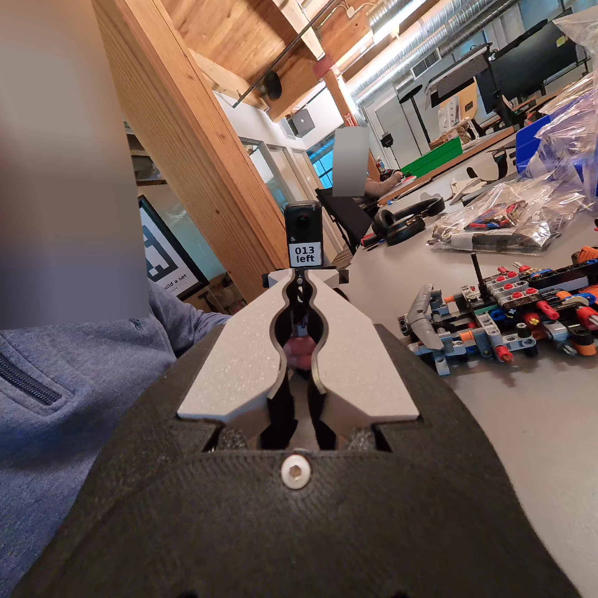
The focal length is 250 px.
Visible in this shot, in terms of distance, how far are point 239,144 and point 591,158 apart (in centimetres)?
70.4

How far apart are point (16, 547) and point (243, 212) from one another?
60.0 centimetres

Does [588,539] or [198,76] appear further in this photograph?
[198,76]

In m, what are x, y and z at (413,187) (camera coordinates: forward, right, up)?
(1.516, 0.693, 0.677)

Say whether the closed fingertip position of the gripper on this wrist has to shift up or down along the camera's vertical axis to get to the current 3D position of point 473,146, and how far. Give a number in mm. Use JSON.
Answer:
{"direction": "up", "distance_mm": 895}

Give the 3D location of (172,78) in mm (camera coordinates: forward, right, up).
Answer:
(555, -281, 488)

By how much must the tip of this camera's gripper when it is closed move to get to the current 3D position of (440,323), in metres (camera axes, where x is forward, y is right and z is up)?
(0.073, 0.127, -0.037)

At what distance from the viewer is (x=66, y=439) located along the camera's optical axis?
0.198m

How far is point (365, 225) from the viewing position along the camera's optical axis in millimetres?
1191

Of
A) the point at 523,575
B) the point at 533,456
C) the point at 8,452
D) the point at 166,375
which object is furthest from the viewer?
the point at 8,452

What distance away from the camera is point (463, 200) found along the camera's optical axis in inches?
22.28

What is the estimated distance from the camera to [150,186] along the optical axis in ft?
10.150

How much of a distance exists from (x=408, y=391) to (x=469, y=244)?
1.234ft

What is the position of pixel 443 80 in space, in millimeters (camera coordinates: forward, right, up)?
(1348, 778, 1174)

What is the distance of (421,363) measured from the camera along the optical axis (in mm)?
79

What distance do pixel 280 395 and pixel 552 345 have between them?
0.681 ft

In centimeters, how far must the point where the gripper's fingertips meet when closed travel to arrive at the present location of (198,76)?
78.4

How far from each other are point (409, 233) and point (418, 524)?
2.094ft

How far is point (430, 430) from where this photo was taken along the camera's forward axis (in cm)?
6.1

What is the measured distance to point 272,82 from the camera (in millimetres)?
4313

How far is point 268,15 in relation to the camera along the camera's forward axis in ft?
10.812

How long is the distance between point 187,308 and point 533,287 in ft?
1.509

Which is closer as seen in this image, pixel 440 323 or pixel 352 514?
pixel 352 514

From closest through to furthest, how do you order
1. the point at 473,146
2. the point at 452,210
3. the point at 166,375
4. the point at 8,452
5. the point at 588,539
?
1. the point at 166,375
2. the point at 588,539
3. the point at 8,452
4. the point at 452,210
5. the point at 473,146

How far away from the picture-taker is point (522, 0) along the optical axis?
493.0 cm

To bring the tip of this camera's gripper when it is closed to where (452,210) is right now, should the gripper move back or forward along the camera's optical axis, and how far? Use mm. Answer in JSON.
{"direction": "forward", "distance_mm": 478}

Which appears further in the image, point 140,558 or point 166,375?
point 166,375
